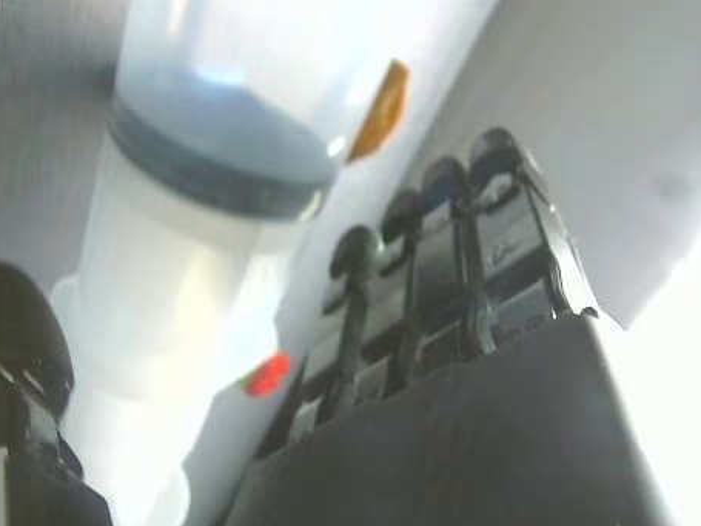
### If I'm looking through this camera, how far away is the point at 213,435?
448 mm

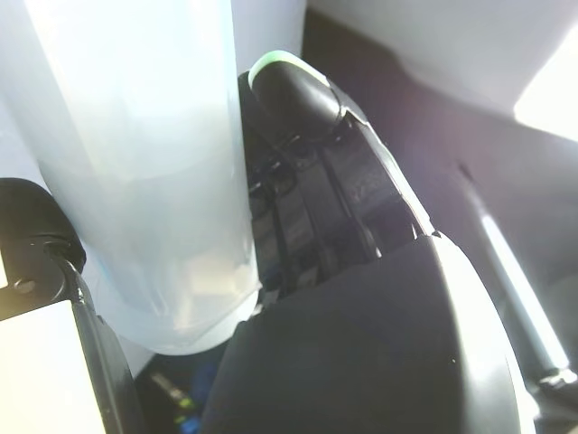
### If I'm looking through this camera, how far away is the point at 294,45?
433 mm

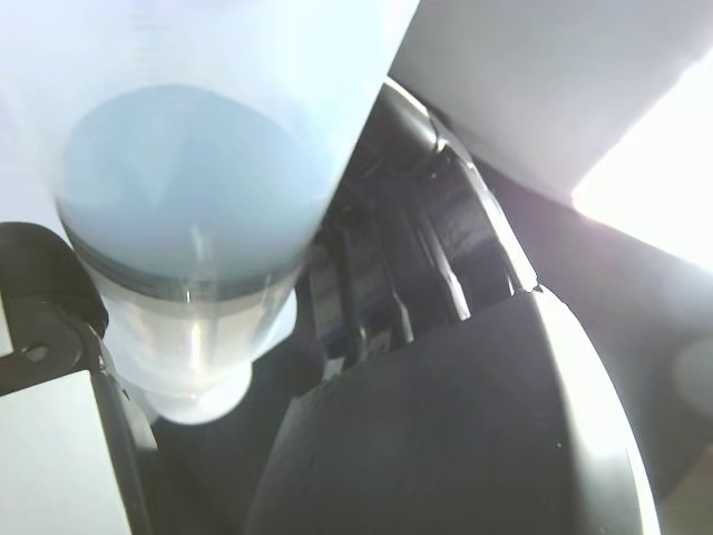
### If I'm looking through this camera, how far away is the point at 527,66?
426 mm

